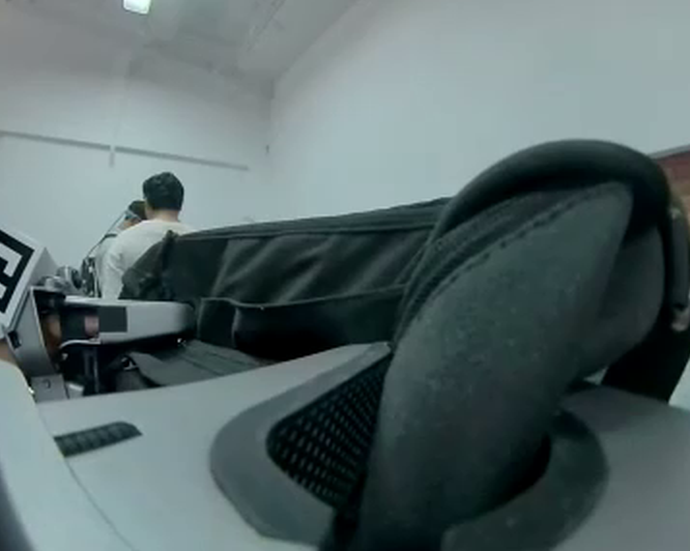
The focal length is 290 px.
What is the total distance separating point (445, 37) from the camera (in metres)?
1.02

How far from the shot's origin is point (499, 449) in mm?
68

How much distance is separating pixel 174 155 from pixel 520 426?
9.670 ft

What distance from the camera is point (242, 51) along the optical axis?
2.18 m

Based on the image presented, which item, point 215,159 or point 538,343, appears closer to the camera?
point 538,343

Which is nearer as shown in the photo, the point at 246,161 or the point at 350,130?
the point at 350,130

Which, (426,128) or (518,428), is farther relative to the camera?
(426,128)

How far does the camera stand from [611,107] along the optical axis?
0.56 m

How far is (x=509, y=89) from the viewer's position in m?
0.83

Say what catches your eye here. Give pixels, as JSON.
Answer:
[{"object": "padded black strap", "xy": [507, 321]}]

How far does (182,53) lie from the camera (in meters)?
2.17

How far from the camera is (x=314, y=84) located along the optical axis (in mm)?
2009

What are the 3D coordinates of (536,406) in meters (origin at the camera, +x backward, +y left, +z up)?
(-0.064, -0.047, -0.036)

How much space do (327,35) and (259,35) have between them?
613 millimetres

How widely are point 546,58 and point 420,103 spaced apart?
628mm

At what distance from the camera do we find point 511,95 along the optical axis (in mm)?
832

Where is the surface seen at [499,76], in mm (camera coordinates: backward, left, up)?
(-853, -581, 769)

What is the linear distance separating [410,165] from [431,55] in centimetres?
56.7
